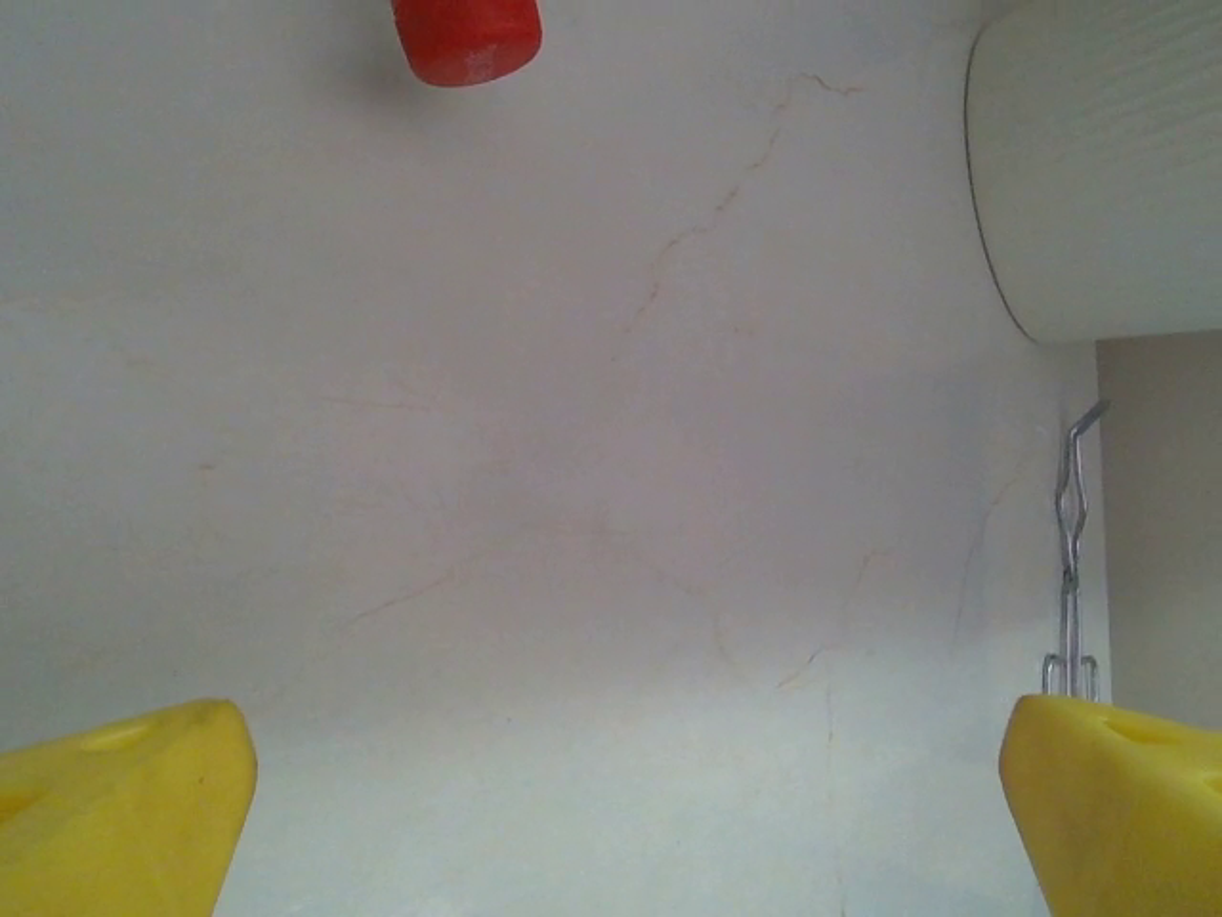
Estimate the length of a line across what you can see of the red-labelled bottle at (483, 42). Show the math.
Real size: about 2.9 cm
Edges: (401, 42), (541, 42)
Size in pixels = 541 - 401 = 140 px
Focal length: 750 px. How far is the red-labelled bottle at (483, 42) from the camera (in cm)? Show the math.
Distance from the camera = focal length * real size / size in pixels = 750 * 2.9 / 140 = 15.5 cm
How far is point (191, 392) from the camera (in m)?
0.144
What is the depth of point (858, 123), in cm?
34.8
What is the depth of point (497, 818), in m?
0.186
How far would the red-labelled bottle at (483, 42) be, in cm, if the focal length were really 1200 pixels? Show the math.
Distance from the camera = focal length * real size / size in pixels = 1200 * 2.9 / 140 = 24.9 cm
